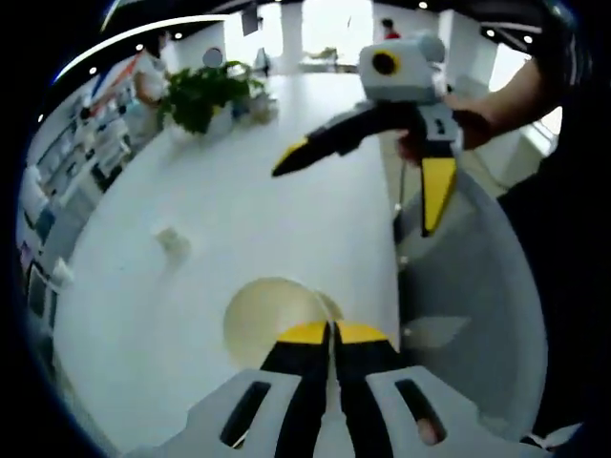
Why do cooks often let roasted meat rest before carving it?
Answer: So it keeps more of its juices
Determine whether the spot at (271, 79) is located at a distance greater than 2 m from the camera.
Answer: no
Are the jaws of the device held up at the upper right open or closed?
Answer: They are open, with the two tips spread well apart.
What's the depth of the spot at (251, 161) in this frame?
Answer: 0.491 m
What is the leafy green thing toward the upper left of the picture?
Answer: It is a plant with green leaves.
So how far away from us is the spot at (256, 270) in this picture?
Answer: 0.308 m
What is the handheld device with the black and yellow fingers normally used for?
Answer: It is used for gripping and picking things up.
